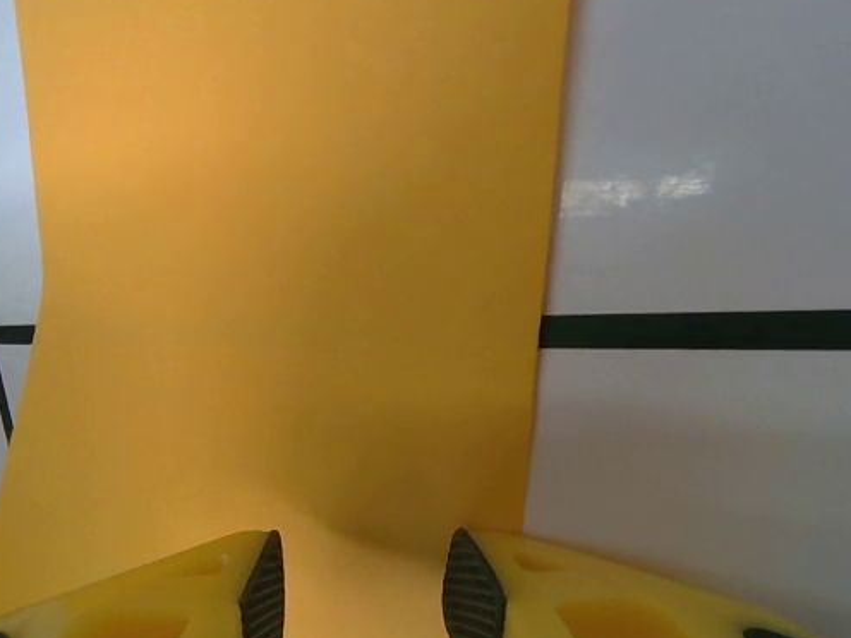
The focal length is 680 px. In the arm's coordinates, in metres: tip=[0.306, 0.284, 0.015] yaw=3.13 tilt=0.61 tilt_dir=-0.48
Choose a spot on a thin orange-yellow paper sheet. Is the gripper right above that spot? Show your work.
Thin orange-yellow paper sheet: pixel (295, 91)
Going straight down, the gripper lands at: (394, 542)
Gap right in the picture: about -0.013 m
Gap up in the picture: about 0.064 m
Picture right, in the arm's axes = (cos(yaw), sin(yaw)) = (cos(3.13), sin(3.13)) = (-1.000, 0.012)
Picture up, in the arm's axes = (-sin(yaw), cos(yaw)) = (-0.012, -1.000)
Move = gap right * picture right + gap up * picture up = -0.013 * (-1.000, 0.012) + 0.064 * (-0.012, -1.000) = (0.012, -0.064) m
Goal = tip + move = (0.306, 0.284) + (0.012, -0.064) = (0.318, 0.220) m
Distance to move = sqrt(0.012^2 + (-0.064)^2) = 0.065 m
Lined up (within 0.02 m)? 0.065 >= 0.02, so no
